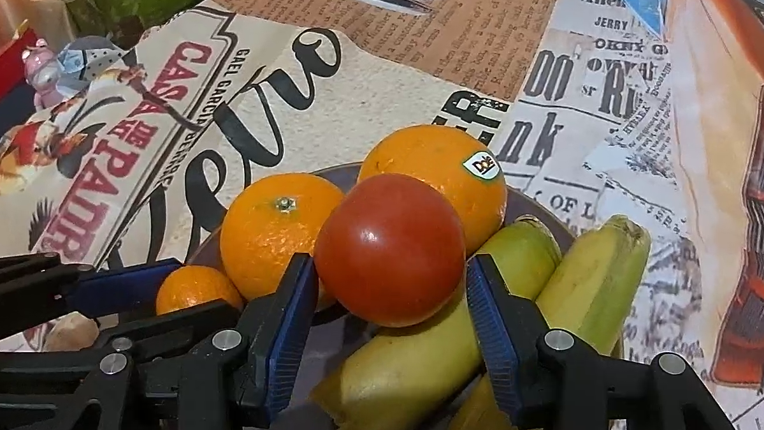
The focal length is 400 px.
Assuming identical actual sizes, which would cover fewer pixels: the red tomato located at 388,254 or the large orange located at 448,159?

The large orange.

With one ping from a sonar on the camera, would it pick up the echo off the large orange located at 448,159 after the one off the red tomato located at 388,254?

Yes.

